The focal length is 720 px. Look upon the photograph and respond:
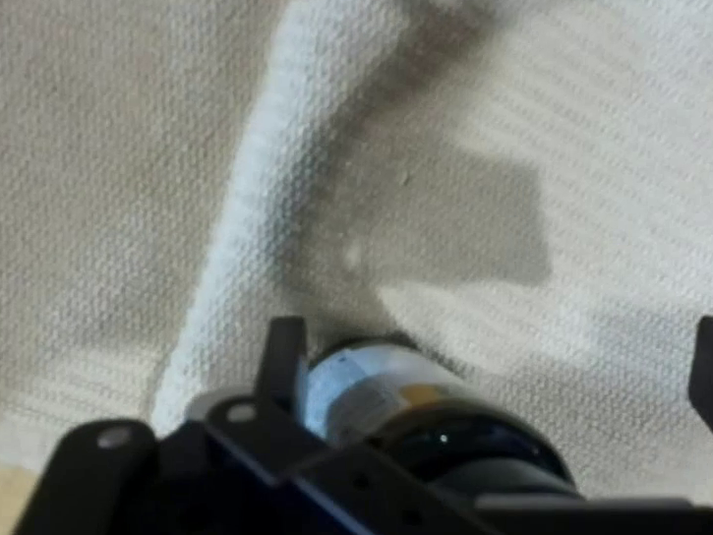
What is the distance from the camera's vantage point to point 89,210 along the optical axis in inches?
7.87

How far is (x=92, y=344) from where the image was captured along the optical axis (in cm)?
20.5

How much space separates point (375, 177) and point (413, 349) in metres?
0.05

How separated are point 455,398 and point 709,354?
5.5cm

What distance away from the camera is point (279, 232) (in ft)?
0.66

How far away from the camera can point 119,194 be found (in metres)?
0.20

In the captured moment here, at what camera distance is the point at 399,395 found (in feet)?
0.54

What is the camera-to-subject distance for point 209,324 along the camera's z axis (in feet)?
0.66

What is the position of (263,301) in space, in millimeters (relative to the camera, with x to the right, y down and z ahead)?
(-26, 9, 202)

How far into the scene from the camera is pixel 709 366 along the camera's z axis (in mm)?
153

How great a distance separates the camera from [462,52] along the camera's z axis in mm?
197

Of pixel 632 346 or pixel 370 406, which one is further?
pixel 632 346

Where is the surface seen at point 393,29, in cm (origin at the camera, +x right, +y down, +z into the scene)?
(1.0, -6.4, 19.5)

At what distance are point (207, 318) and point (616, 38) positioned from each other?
137 millimetres

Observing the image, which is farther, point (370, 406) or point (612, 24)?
point (612, 24)

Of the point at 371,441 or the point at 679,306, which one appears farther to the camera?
the point at 679,306

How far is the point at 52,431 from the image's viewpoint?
0.21 meters

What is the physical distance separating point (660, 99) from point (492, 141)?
0.05 m

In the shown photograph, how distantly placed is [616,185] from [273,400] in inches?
5.09

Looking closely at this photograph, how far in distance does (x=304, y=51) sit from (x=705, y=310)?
0.14 m

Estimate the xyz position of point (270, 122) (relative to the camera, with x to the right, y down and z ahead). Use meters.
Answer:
(-0.023, -0.039, 0.197)
